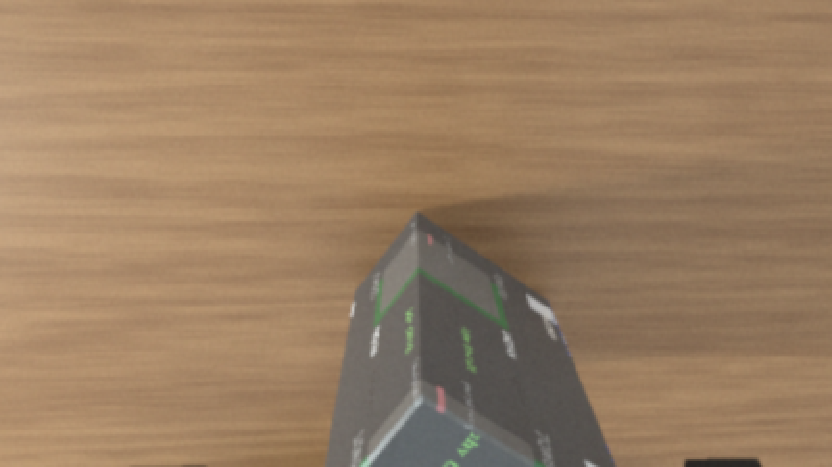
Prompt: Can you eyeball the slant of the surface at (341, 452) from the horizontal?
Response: about 90 degrees

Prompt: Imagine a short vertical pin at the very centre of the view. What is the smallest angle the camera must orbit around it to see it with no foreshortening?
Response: about 69 degrees

